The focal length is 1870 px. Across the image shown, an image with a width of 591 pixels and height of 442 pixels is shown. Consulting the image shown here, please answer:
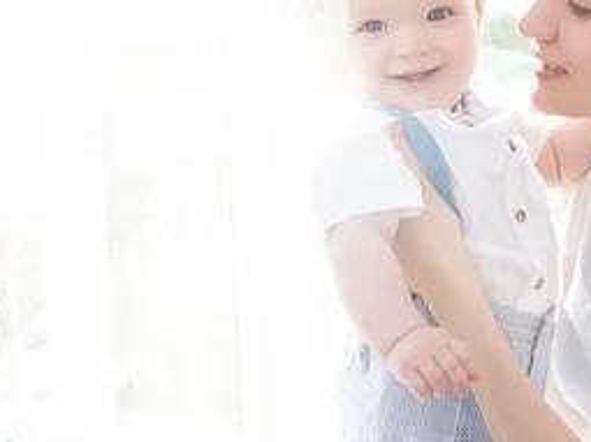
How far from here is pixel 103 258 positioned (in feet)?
6.18

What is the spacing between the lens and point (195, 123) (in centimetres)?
193

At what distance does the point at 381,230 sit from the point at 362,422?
0.20 metres

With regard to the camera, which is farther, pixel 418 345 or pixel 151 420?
pixel 151 420

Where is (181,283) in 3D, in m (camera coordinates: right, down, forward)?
(-0.12, 0.06, 1.96)

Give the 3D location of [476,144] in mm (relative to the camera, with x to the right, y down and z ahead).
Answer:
(176, -74, 1817)

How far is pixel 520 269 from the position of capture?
71.3 inches

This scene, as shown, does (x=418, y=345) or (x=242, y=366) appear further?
(x=242, y=366)

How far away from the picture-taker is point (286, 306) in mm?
1954

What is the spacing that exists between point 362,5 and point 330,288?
1.10ft

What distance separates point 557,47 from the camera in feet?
5.63

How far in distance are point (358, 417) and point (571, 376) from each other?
8.4 inches

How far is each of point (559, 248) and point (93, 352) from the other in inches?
18.8

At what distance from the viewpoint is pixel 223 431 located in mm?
1980

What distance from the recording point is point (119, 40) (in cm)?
191

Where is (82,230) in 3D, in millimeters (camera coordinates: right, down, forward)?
(-210, 9, 1873)

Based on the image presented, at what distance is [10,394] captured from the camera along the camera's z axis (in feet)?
6.33

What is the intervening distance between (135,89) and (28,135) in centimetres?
12

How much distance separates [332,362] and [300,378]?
40 millimetres

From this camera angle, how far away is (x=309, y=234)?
1945 millimetres
